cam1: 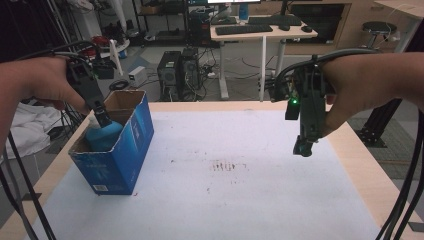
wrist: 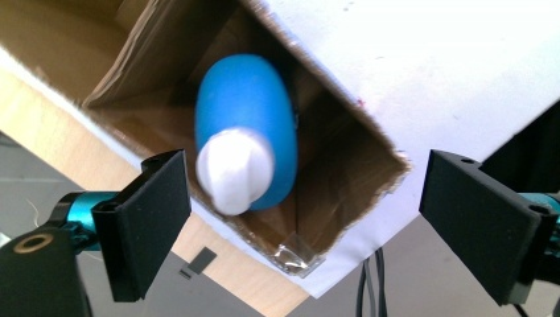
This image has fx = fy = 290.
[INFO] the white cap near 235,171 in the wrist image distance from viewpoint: 4.5 in
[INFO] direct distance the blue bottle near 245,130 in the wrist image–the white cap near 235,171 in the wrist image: 0.8 in
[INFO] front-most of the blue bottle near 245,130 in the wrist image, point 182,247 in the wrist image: The blue bottle near 245,130 in the wrist image
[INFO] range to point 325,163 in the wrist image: 10.9 in
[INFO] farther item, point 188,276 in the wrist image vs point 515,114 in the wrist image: Point 188,276 in the wrist image
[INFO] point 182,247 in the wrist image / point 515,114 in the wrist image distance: 16.6 in
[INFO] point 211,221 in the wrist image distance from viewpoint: 14.3 in
